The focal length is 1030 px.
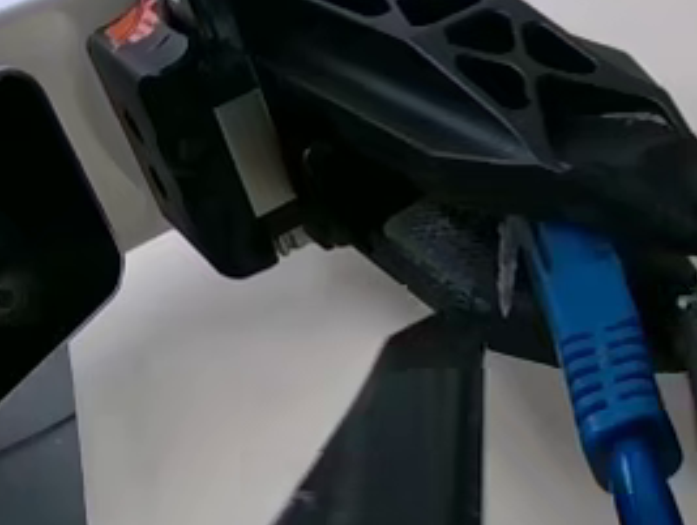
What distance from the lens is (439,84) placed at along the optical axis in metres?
0.12

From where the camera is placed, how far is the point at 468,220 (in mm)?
143

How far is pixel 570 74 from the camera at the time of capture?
0.382ft

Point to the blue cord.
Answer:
(635, 476)

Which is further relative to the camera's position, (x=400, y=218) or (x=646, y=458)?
(x=400, y=218)

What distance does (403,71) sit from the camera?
5.03 inches

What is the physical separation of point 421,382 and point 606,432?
0.02 meters

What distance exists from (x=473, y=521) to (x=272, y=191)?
0.10m

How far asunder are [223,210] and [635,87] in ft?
0.24

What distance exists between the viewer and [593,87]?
0.12 meters

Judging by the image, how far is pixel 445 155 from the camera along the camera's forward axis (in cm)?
11.6

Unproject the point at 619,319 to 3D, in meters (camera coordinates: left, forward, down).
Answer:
(-0.027, 0.101, 0.006)

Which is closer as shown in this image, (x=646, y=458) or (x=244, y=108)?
(x=646, y=458)

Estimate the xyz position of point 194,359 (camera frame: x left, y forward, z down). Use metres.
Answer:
(0.046, 0.321, 0.029)

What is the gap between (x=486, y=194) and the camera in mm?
115

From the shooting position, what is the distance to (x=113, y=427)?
32.3 centimetres
